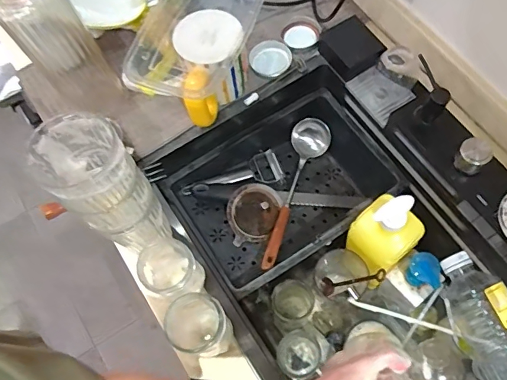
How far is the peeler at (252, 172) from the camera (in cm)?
75.2
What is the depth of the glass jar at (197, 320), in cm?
51.0
